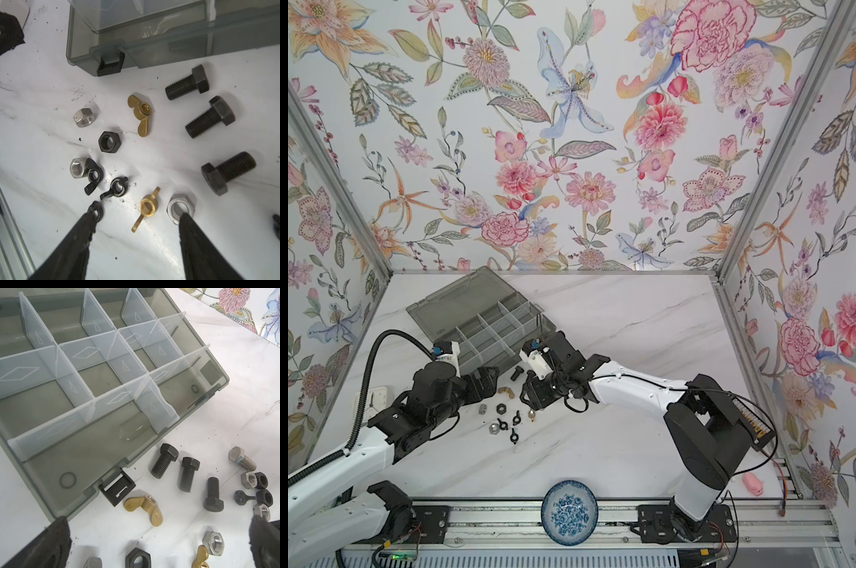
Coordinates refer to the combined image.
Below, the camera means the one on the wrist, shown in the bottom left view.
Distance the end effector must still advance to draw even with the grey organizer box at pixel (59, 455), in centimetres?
9.8
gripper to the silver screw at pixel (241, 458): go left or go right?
right
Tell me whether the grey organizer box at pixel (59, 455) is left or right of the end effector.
left
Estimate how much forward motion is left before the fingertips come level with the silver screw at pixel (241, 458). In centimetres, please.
17.8
